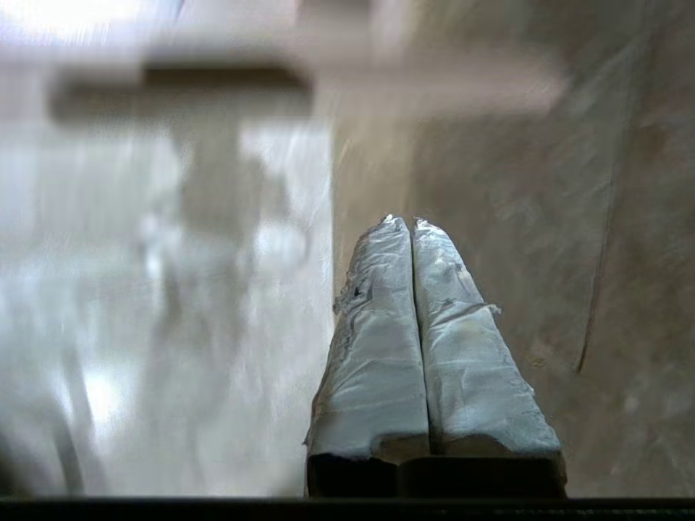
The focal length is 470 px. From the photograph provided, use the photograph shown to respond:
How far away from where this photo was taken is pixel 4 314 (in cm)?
56.9

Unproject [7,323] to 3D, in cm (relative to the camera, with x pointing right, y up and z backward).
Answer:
(-40.2, -7.5, -57.4)

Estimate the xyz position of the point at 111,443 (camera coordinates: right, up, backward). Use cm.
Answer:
(-34.0, -26.5, -69.1)

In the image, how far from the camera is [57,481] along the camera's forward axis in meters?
0.679

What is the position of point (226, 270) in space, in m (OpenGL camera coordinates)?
(-0.167, -0.014, -0.665)

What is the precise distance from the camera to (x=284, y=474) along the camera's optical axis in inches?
34.01

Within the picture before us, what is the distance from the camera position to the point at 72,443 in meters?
0.665

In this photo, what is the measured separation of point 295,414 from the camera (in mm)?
831

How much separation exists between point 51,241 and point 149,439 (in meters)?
0.335

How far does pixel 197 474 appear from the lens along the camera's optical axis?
0.793 m

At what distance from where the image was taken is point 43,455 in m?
0.653

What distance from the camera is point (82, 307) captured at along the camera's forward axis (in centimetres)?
60.5

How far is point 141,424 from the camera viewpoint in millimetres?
702
